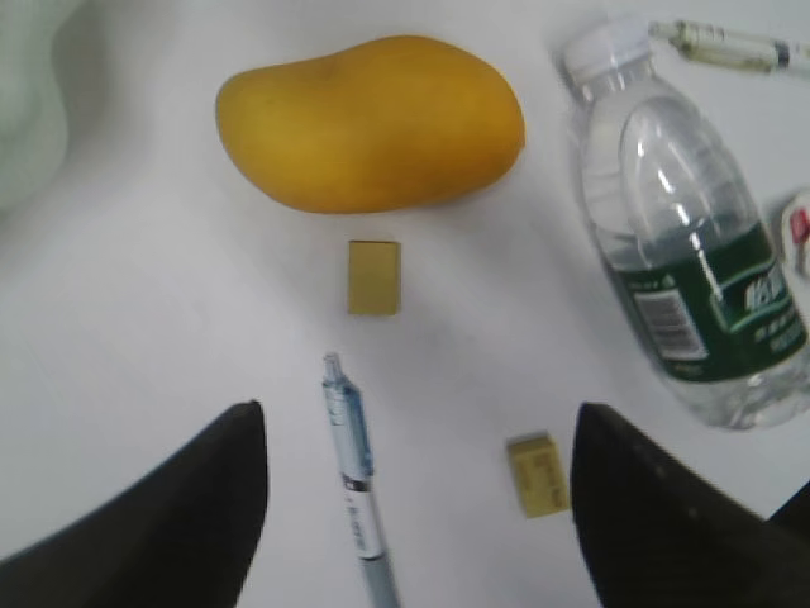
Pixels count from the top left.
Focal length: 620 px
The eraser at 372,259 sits twenty-seven centimetres from the camera.
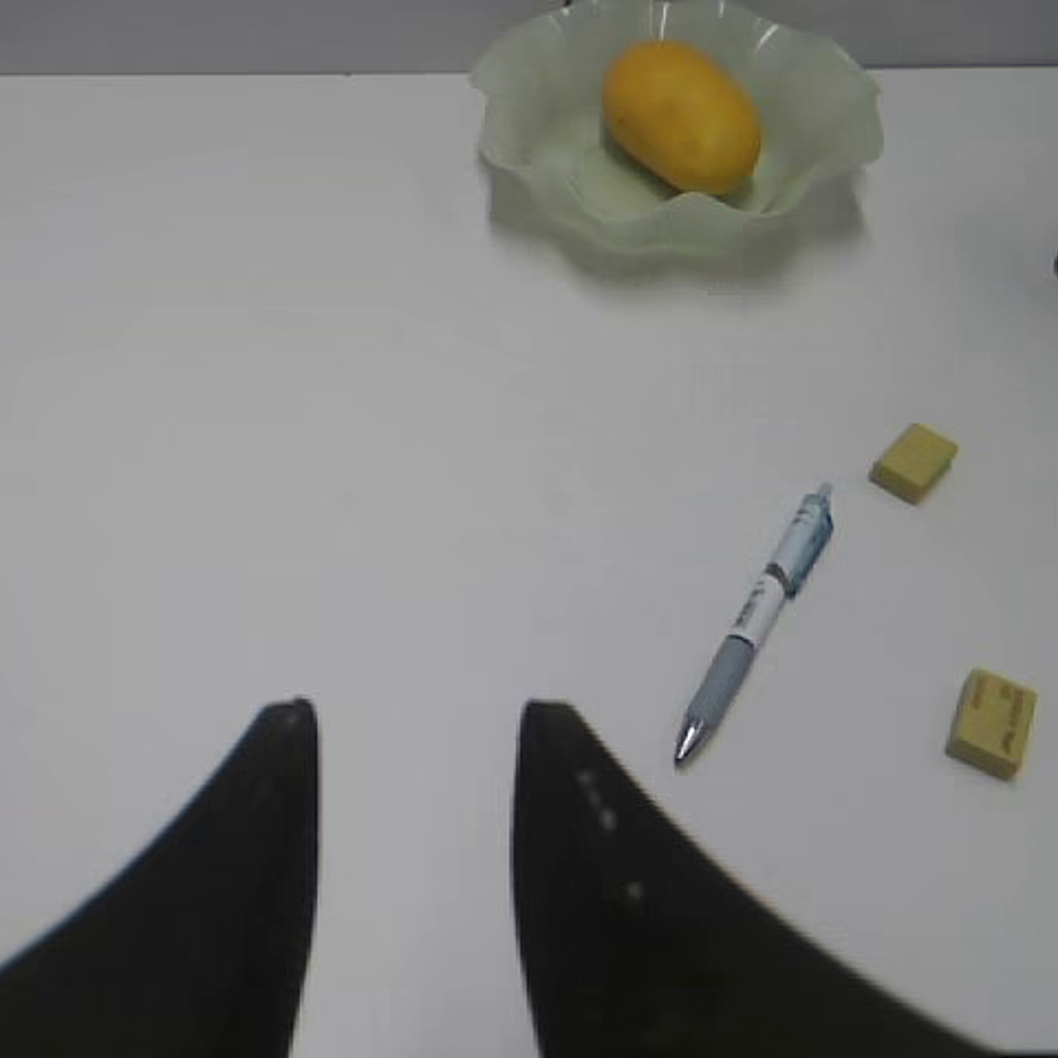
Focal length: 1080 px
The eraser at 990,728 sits thirty-eight centimetres from the camera.
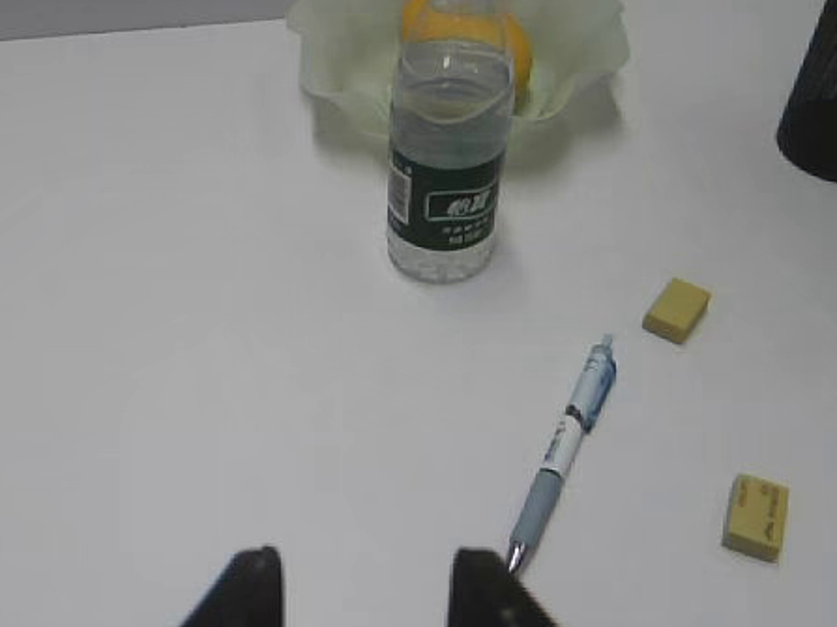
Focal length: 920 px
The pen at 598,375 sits forty-five centimetres from the camera.
